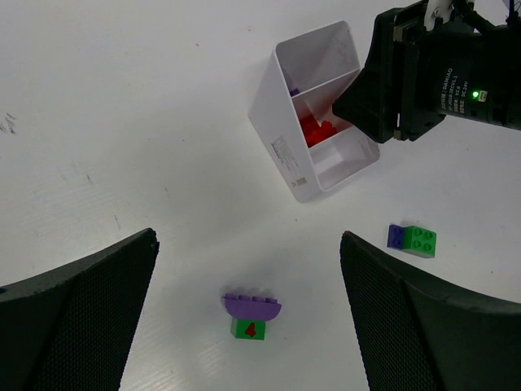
**Question:** As pictured, is the green brick at 418,239 to the right or the left of the gripper fingers?
**Answer:** Right.

**Question:** In which horizontal direction in the image should the gripper be moved to line up with the purple brick at 395,239?
**Answer:** Right.

**Question:** Would a 300mm advance along the gripper axis leave the fingertips short of the level of the purple brick at 395,239?
**Answer:** No.

**Question:** Moving the gripper 300mm ahead, are its fingertips carried past the green brick at 418,239?
**Answer:** Yes.

